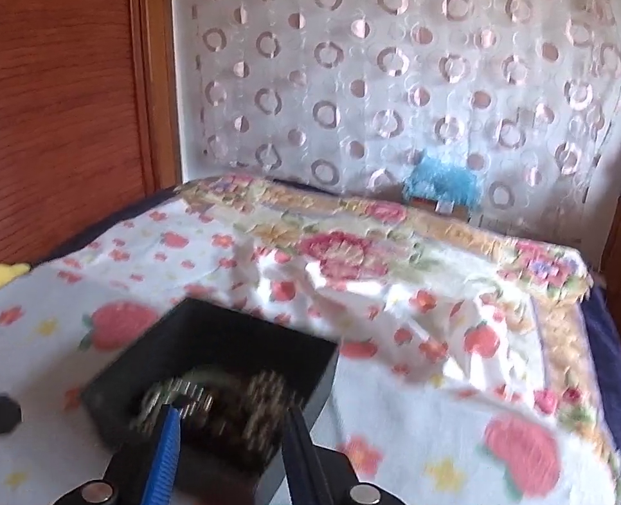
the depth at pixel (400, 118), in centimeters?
191 centimeters

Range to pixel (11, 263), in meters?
0.81 meters

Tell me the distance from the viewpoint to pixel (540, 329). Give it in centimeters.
88 centimeters

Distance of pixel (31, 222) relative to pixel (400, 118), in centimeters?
170 centimeters

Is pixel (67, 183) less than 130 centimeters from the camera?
yep

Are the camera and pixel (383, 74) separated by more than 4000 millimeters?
nope

